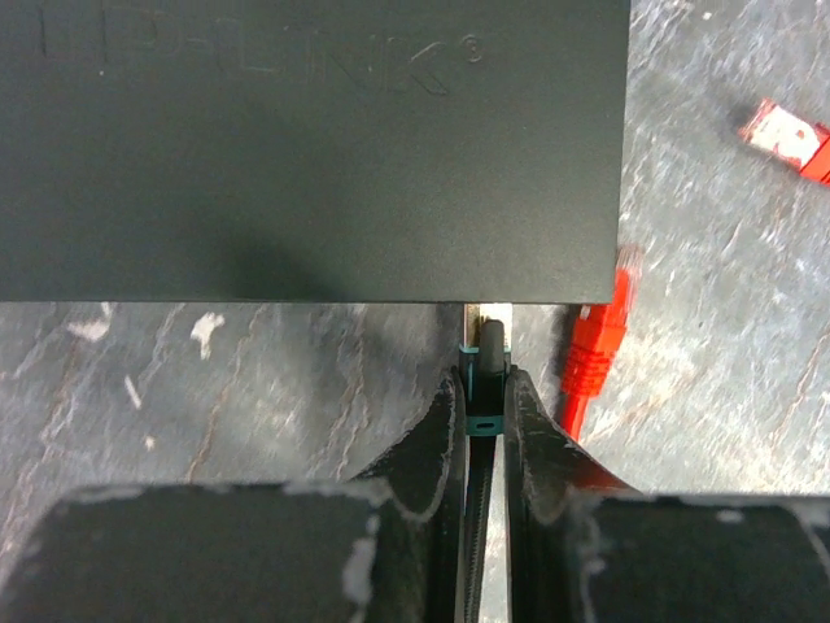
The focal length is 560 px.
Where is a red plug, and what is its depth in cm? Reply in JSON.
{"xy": [599, 330], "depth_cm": 14.8}
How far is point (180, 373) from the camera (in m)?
0.137
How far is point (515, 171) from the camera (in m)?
0.121
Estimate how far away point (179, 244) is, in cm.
11.1
